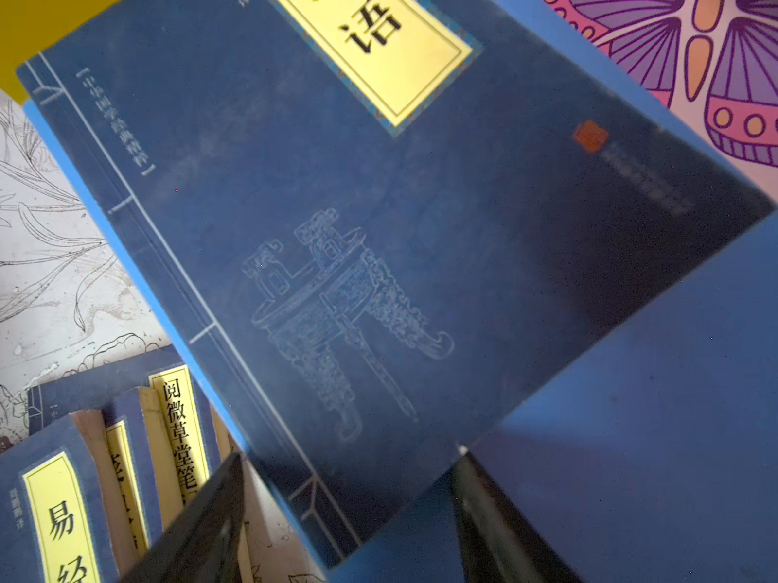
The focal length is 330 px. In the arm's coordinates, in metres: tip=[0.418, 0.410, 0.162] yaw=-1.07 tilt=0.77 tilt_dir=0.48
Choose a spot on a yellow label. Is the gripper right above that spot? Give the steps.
Yellow label: at (384, 41)
Spot straight below the gripper: (341, 471)
Offset right in the picture ≈ 0.014 m
Offset up in the picture ≈ 0.126 m
Picture right, in the arm's axes = (cos(yaw), sin(yaw)) = (cos(-1.07), sin(-1.07)) = (0.480, -0.877)
Picture up, in the arm's axes = (-sin(yaw), cos(yaw)) = (0.877, 0.480)
Move = offset right · picture right + offset up · picture up = 0.014 · (0.480, -0.877) + 0.126 · (0.877, 0.480) = (0.117, 0.048) m
Target = tip + move = (0.418, 0.410) + (0.117, 0.048) = (0.535, 0.458) m
Distance to move = √(0.117² + 0.048²) = 0.126 m
Lined up (within 0.02 m)? 0.126 ≥ 0.02, so no
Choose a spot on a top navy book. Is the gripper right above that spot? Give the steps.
Top navy book: at (394, 211)
Spot straight below the gripper: (341, 471)
Offset right in the picture ≈ 0.016 m
Offset up in the picture ≈ 0.069 m
Picture right, in the arm's axes = (cos(yaw), sin(yaw)) = (cos(-1.07), sin(-1.07)) = (0.480, -0.877)
Picture up, in the arm's axes = (-sin(yaw), cos(yaw)) = (0.877, 0.480)
Move = offset right · picture right + offset up · picture up = 0.016 · (0.480, -0.877) + 0.069 · (0.877, 0.480) = (0.068, 0.019) m
Target = tip + move = (0.418, 0.410) + (0.068, 0.019) = (0.486, 0.429) m
Distance to move = √(0.068² + 0.019²) = 0.071 m
Lined up (within 0.02 m)? 0.071 ≥ 0.02, so no
